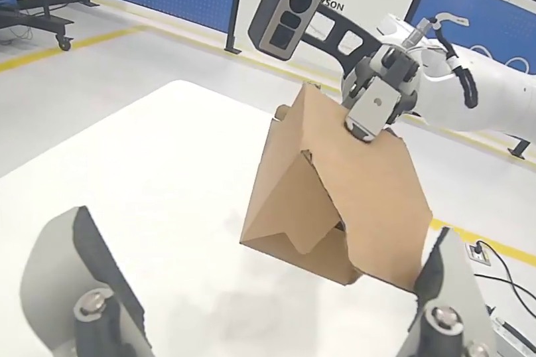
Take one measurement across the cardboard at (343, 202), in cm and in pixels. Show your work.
True span ≈ 8.6 cm
Edge pixels: (316, 273), (366, 143)
Span in pixels = √((366 − 316)² + (273 − 143)²) = 139 px
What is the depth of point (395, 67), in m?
0.205
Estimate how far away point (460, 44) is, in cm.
255.9
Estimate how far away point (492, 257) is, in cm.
164.8
